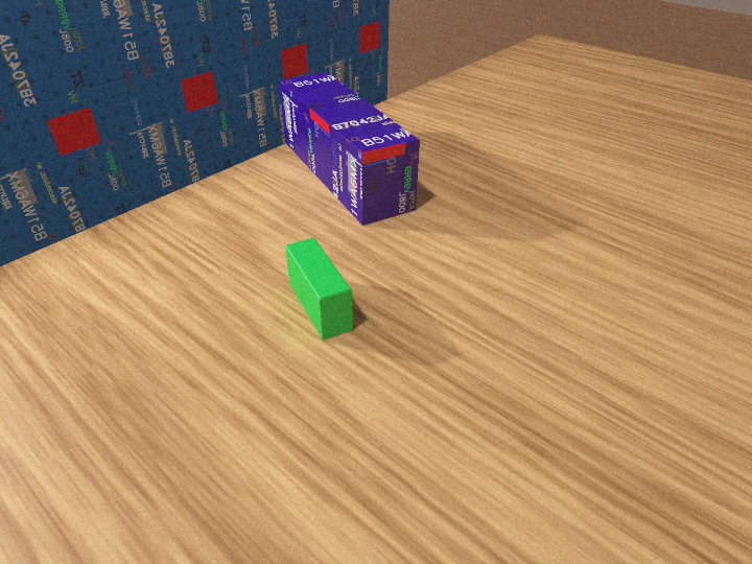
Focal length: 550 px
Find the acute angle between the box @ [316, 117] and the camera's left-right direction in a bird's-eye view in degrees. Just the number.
62
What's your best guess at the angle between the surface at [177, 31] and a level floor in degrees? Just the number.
90
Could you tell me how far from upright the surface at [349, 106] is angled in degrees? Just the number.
90
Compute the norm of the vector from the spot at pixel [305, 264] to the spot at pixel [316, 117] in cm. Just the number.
16.6
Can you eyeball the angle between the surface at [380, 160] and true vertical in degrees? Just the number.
0
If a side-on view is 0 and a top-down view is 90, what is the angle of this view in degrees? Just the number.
40
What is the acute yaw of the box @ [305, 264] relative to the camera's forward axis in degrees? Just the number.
27
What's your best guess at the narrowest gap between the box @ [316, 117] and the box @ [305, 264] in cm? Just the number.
7.0
